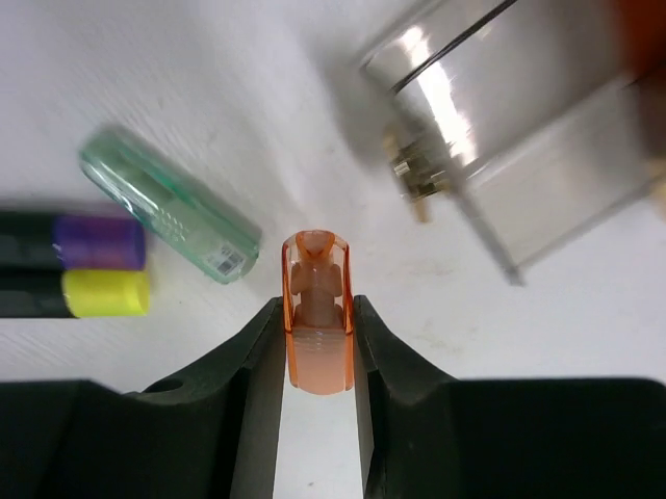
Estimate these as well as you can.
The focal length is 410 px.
(1) Tell me if the purple cap would slide into a 2 inches opening without touching the sides. (Y/N)
Solution: Y
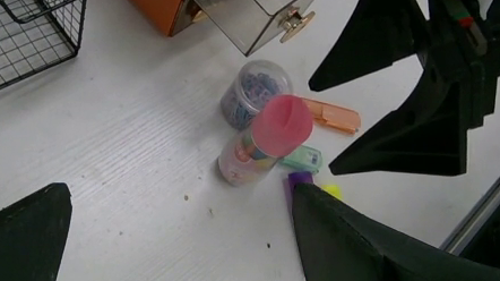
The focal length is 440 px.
(2) Tell me if the pink-capped bottle would slide into a 3 inches opening without touching the sides. (Y/N)
Solution: Y
